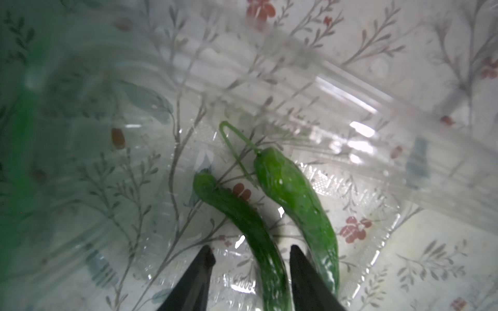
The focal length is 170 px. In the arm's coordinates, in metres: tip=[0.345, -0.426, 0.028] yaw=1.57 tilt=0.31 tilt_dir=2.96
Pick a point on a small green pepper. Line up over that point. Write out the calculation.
Small green pepper: pixel (216, 196)
Spot straight below the gripper: (248, 248)
Error right in the picture ≈ -0.016 m
Error up in the picture ≈ 0.030 m
Picture right, in the arm's axes = (cos(yaw), sin(yaw)) = (cos(1.57), sin(1.57)) = (0.001, 1.000)
Picture up, in the arm's axes = (-sin(yaw), cos(yaw)) = (-1.000, 0.001)
Move = error right × picture right + error up × picture up = -0.016 × (0.001, 1.000) + 0.030 × (-1.000, 0.001) = (-0.030, -0.016) m
Target = tip + move = (0.345, -0.426) + (-0.030, -0.016) = (0.315, -0.442) m
Length of the move = √((-0.030)² + (-0.016)²) = 0.034 m
Lined up to begin with (within 0.02 m)? 0.034 ≥ 0.02, so no
